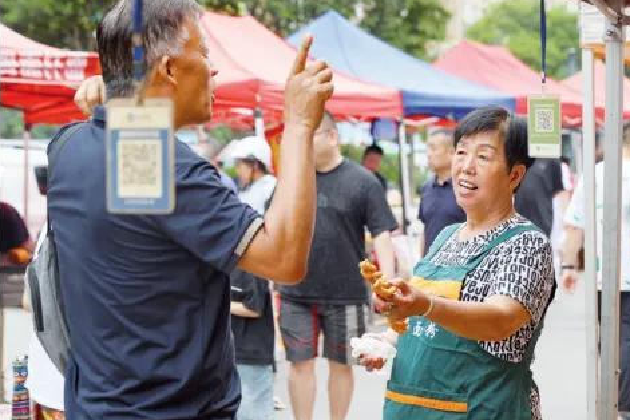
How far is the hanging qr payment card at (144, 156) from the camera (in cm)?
183.2
